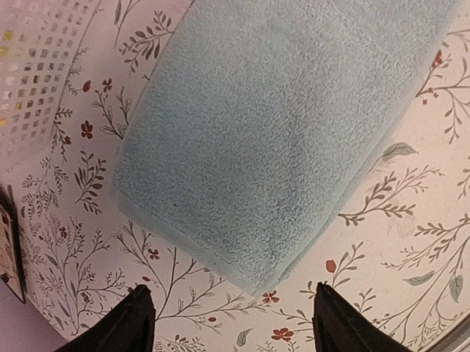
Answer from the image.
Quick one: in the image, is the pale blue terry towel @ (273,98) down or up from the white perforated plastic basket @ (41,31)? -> down
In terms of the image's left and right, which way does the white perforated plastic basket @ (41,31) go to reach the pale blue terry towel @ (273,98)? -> right
